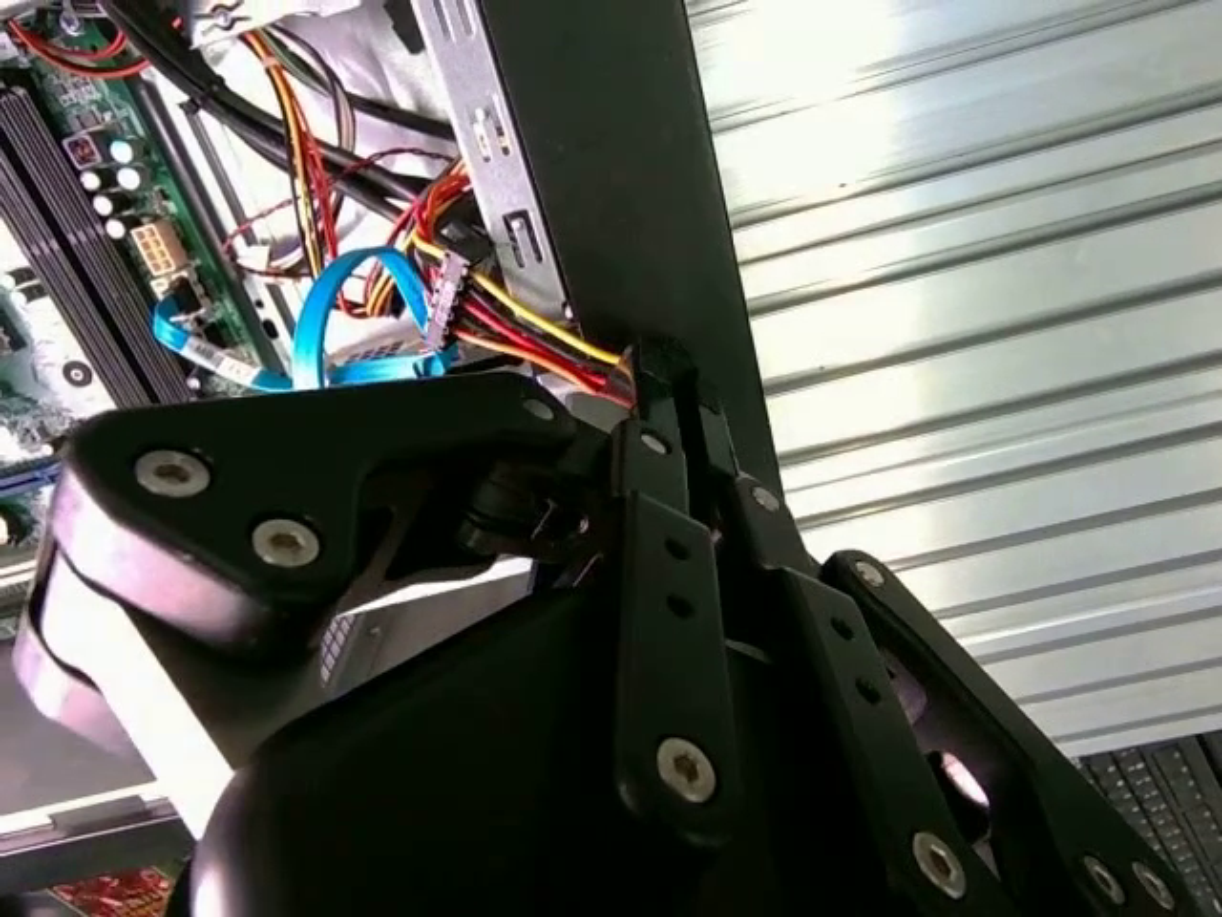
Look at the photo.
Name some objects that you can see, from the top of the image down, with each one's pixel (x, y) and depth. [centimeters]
black cable: [146, 31], 22.1 cm
green motherboard: [88, 113], 28.0 cm
black cable: [430, 127], 29.3 cm
blue flat cable: [308, 356], 17.3 cm
black keyboard: [1171, 793], 52.6 cm

